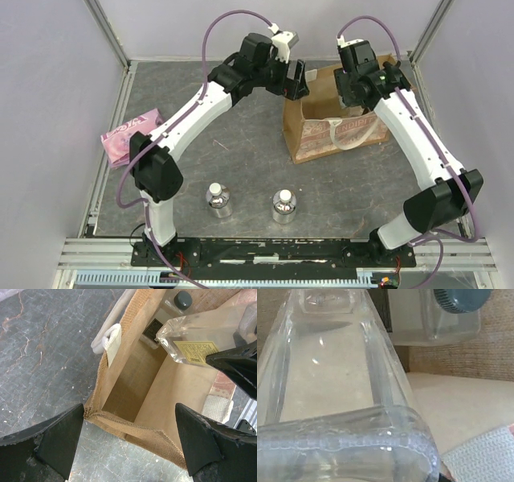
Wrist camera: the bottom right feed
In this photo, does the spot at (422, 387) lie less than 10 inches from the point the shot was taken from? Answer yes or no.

No.

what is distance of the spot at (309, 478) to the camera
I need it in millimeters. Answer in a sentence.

The estimated depth of the spot at (309, 478) from the camera is 82 millimeters.

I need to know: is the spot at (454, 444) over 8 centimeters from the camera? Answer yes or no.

Yes.

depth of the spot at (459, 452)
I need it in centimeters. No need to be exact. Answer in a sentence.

Looking through the camera, the spot at (459, 452) is about 18 centimeters away.

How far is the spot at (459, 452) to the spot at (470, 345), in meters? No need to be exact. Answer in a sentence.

distance from the spot at (459, 452) to the spot at (470, 345) is roughly 0.14 meters

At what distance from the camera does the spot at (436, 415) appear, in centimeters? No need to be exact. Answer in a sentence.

Seen from the camera, the spot at (436, 415) lies at a depth of 23 centimeters.

